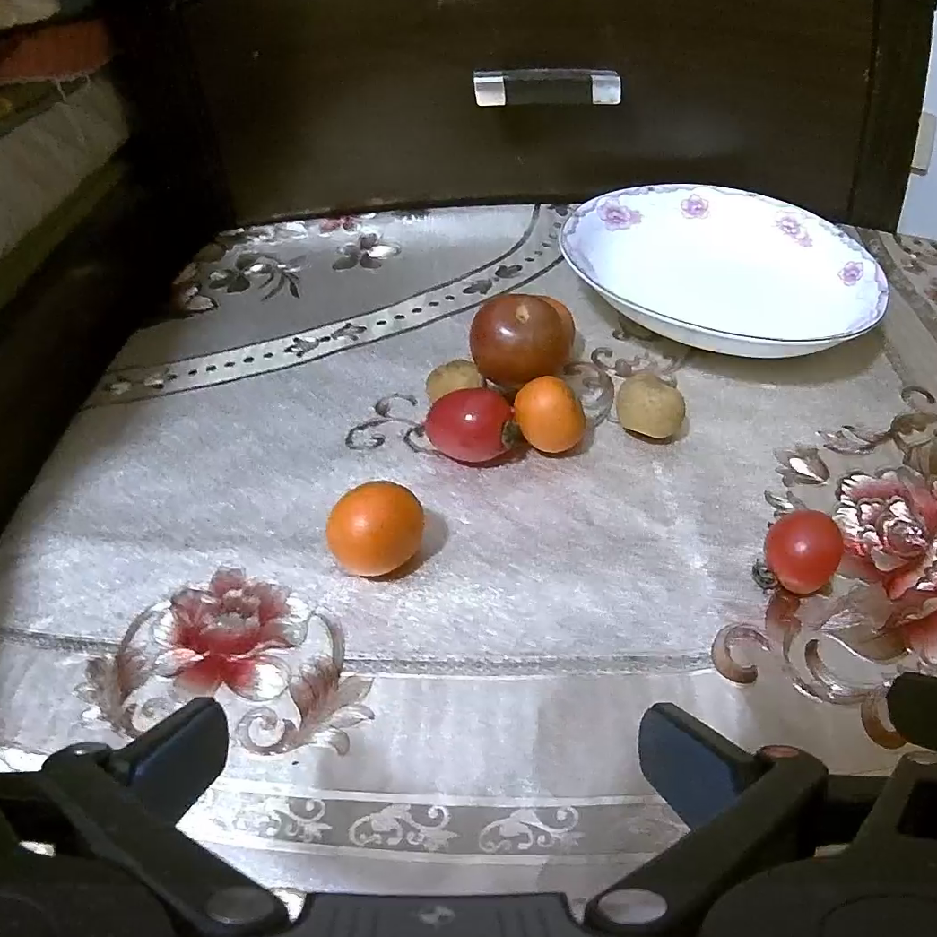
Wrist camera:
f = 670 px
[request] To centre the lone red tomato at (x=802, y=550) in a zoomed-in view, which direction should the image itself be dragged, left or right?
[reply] left
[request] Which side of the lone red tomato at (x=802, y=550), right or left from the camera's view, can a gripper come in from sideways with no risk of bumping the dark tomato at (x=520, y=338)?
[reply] right
